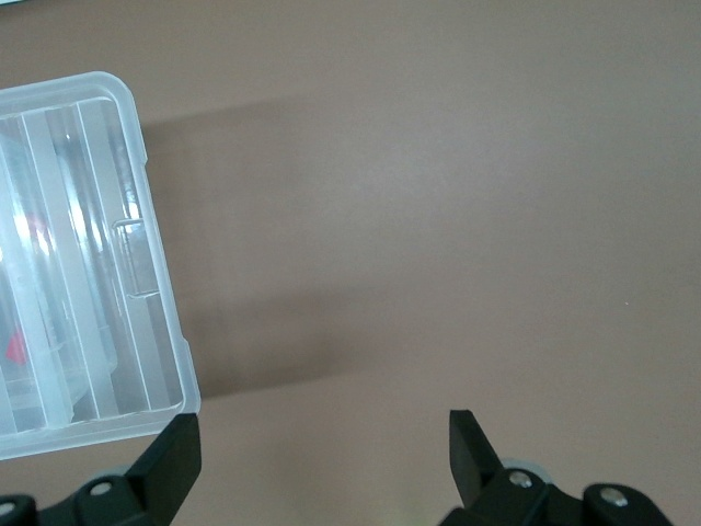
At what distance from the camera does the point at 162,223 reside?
63.0 cm

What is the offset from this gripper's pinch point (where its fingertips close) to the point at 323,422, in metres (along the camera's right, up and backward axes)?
(-0.035, -0.186, -0.494)

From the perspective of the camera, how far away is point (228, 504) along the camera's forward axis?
26.59 inches

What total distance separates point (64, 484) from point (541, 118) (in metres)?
0.928

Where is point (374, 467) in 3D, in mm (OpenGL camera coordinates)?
(33, -319, -665)

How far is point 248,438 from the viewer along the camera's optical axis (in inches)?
26.11

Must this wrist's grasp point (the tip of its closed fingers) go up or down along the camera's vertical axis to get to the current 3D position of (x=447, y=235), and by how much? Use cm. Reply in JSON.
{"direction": "up", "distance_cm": 10.3}

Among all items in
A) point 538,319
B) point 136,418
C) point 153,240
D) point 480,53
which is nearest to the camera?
point 153,240

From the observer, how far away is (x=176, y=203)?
62.6 centimetres

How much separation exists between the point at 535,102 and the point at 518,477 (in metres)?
0.615

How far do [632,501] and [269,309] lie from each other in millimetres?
580

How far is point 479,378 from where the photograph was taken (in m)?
0.647

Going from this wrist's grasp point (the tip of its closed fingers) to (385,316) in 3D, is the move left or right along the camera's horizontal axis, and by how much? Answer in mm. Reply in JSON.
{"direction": "right", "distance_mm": 58}

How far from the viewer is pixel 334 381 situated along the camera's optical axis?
0.651 metres

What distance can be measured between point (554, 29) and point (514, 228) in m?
0.285

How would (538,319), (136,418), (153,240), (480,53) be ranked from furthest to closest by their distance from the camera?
1. (538,319)
2. (480,53)
3. (136,418)
4. (153,240)

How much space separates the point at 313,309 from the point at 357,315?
2.62 inches

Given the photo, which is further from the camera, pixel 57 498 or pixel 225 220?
pixel 57 498

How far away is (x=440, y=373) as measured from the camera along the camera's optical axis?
64.7cm

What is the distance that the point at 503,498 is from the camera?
0.098 m

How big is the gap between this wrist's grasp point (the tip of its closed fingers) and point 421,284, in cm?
48.3

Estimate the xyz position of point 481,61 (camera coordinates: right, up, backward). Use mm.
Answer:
(182, 288, -598)

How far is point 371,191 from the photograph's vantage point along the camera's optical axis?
620mm

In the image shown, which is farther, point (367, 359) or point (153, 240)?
point (367, 359)

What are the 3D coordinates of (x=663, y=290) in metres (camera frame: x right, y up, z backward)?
(0.463, -0.039, -0.628)

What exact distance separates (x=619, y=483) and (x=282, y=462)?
53.2 centimetres
